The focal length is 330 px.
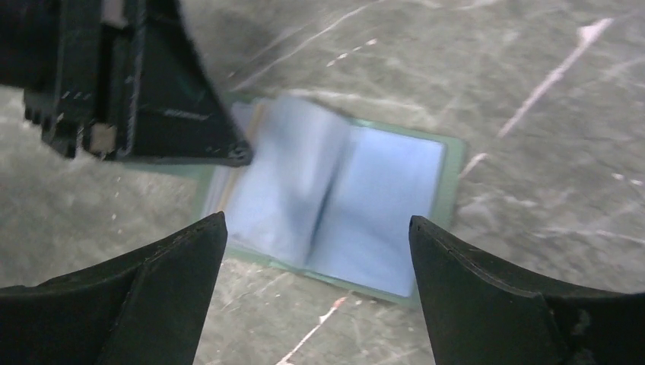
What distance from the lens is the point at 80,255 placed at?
22.6 cm

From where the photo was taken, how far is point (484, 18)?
0.21 metres

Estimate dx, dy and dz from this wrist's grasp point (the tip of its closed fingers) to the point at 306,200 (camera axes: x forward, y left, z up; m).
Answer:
(0.052, 0.008, 0.007)

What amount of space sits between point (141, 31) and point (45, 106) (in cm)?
4.7

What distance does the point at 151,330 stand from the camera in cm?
8.8

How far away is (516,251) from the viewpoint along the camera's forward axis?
0.20 meters

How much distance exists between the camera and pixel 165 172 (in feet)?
0.73

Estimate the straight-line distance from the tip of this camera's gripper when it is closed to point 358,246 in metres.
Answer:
0.06

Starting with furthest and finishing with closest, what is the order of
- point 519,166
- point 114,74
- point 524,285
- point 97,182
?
1. point 97,182
2. point 519,166
3. point 114,74
4. point 524,285

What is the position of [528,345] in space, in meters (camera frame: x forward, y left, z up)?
(0.061, -0.037, -0.031)

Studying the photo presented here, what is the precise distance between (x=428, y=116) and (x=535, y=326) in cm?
16.8

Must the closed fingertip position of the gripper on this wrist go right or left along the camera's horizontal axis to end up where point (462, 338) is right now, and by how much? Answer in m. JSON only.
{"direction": "right", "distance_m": 0.042}

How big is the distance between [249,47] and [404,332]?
211 mm

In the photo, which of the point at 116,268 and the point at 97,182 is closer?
the point at 116,268

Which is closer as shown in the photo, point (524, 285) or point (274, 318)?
point (524, 285)

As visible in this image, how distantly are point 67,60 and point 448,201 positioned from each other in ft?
0.64

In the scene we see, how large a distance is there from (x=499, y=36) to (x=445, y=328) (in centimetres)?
18.9

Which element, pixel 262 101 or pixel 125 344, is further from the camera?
pixel 262 101

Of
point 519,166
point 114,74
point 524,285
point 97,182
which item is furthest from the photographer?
point 97,182

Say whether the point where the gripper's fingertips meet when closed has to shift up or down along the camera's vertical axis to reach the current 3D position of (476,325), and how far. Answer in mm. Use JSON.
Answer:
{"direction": "down", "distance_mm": 17}

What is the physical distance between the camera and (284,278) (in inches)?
8.41

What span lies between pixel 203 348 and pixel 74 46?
0.623 feet

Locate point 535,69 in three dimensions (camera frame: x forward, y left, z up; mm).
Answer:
(206, -131, 70)

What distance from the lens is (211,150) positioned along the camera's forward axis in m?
0.18

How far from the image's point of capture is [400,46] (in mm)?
213

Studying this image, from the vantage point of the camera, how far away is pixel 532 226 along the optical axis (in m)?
0.20

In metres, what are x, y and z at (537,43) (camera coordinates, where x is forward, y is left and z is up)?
(0.206, -0.132, 0.087)
